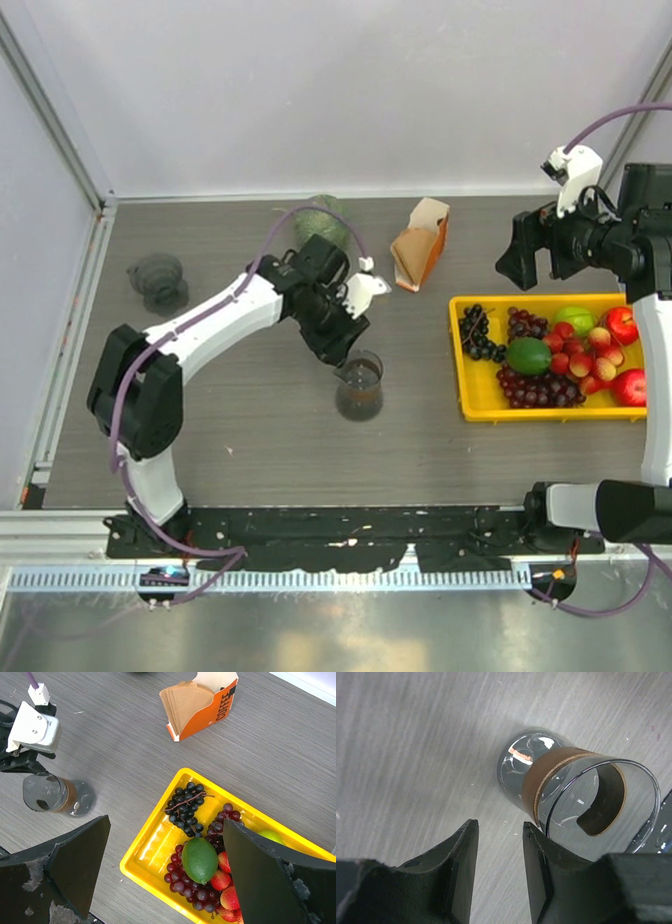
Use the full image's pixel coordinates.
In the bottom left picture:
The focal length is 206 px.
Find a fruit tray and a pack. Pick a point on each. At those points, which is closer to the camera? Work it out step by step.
Fruit tray: at (152, 848), depth ~ 46.1 cm
Pack: at (210, 711), depth ~ 41.8 cm
Compare the depths: 41.8 < 46.1
Closer: pack
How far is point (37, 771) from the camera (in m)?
0.34
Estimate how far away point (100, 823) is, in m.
0.13
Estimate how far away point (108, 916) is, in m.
0.45
